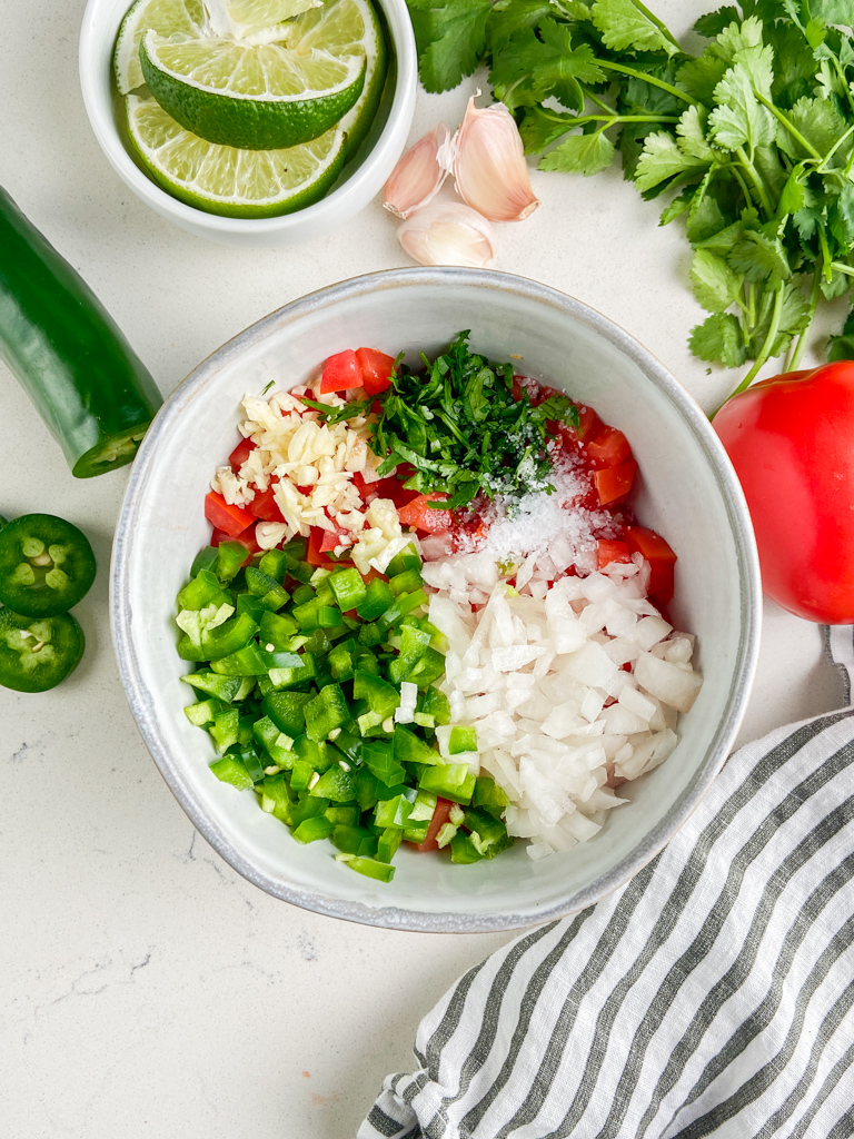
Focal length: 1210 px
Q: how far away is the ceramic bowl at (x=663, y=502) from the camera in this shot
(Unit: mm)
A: 290
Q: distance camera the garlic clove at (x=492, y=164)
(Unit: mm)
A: 303
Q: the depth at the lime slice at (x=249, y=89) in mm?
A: 276
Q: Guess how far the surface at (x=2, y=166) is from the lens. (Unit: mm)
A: 316
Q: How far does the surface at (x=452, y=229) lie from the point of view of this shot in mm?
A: 309
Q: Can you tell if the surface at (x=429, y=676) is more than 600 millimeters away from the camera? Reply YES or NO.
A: NO
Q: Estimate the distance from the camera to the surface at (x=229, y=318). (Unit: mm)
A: 317
